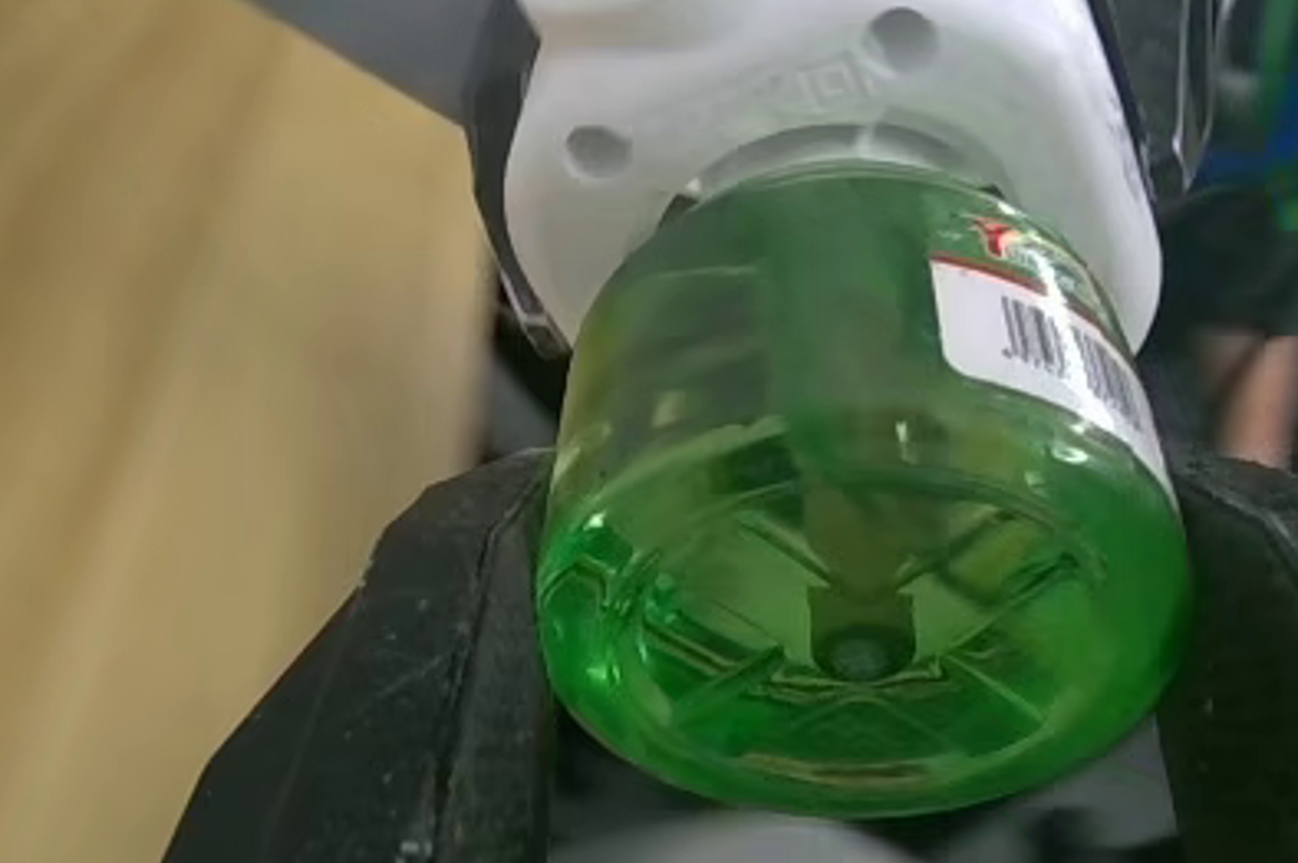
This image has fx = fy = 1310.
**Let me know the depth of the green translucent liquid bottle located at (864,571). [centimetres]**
7.8 cm

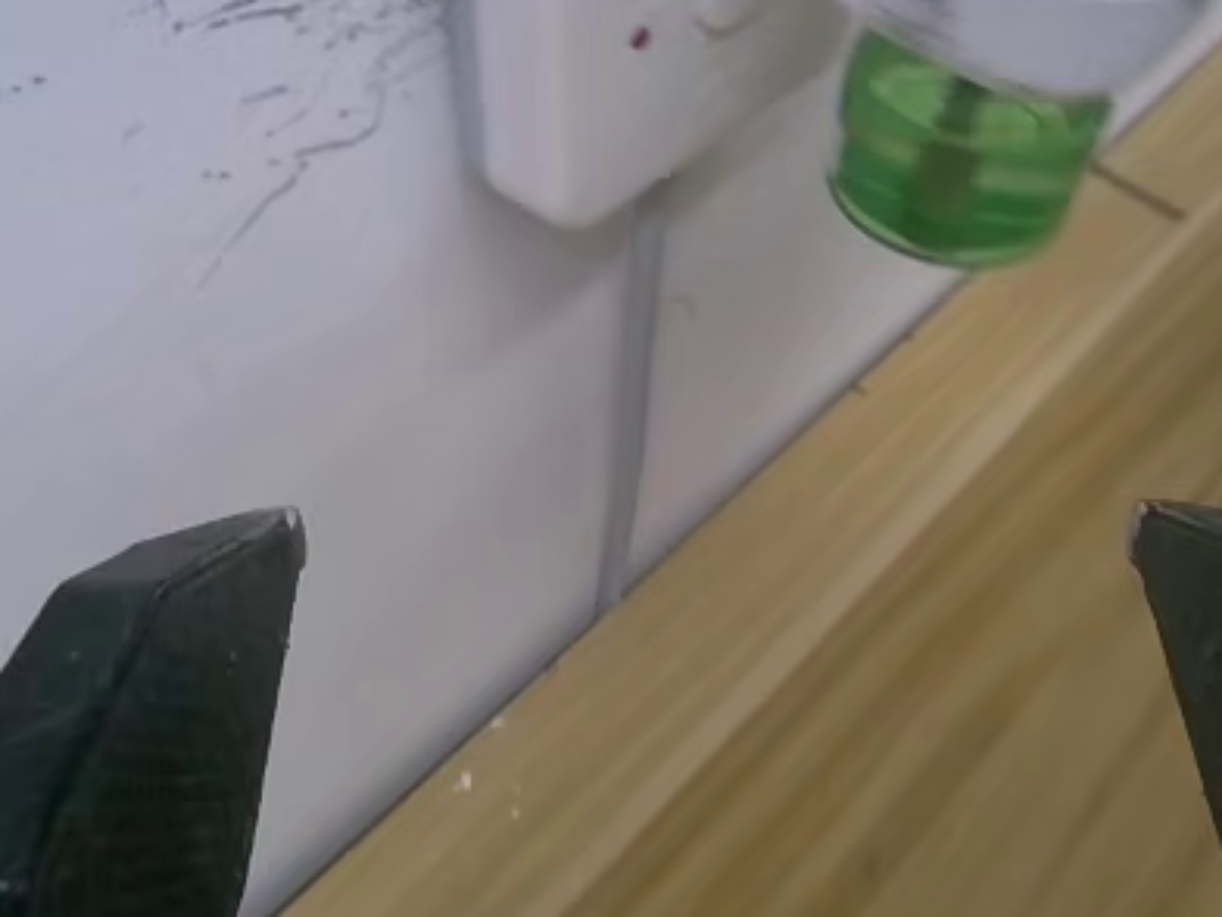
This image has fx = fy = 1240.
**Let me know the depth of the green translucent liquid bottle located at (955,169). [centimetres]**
18.7 cm

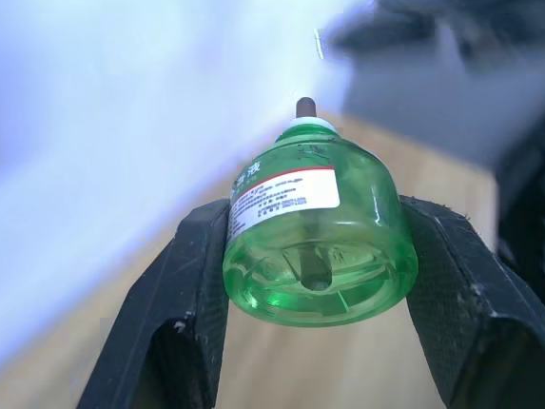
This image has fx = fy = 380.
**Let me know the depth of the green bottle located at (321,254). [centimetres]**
7.5 cm

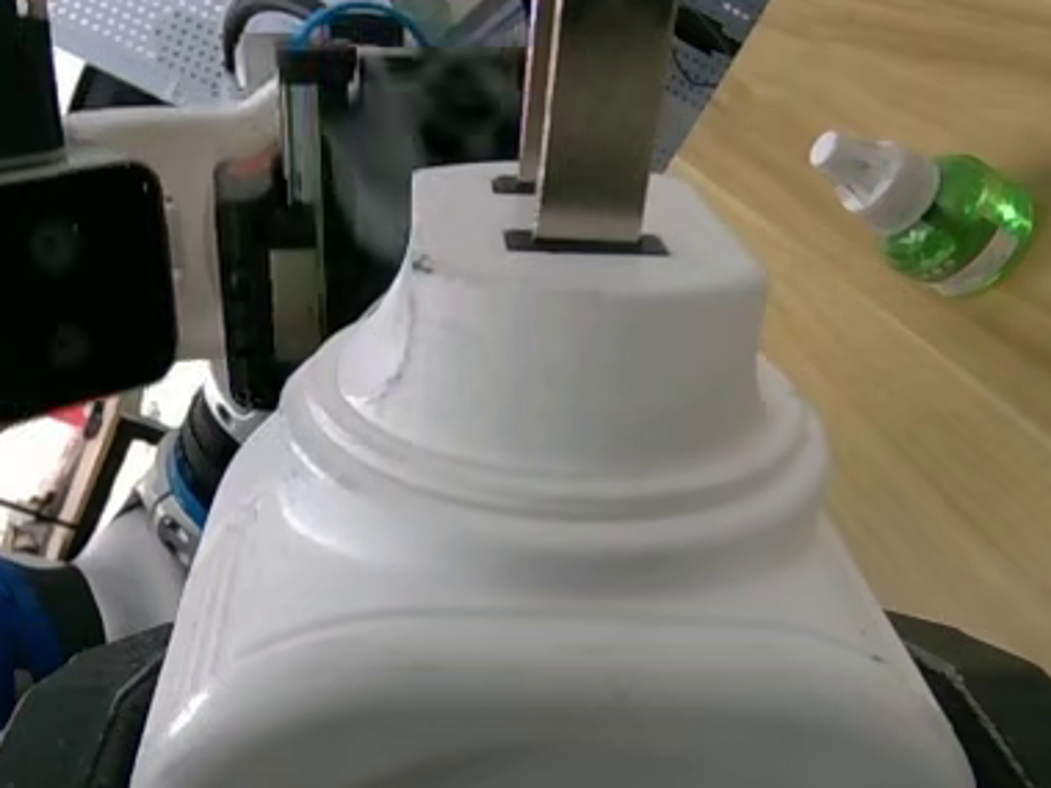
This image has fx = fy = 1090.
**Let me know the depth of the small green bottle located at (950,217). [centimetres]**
38.0 cm

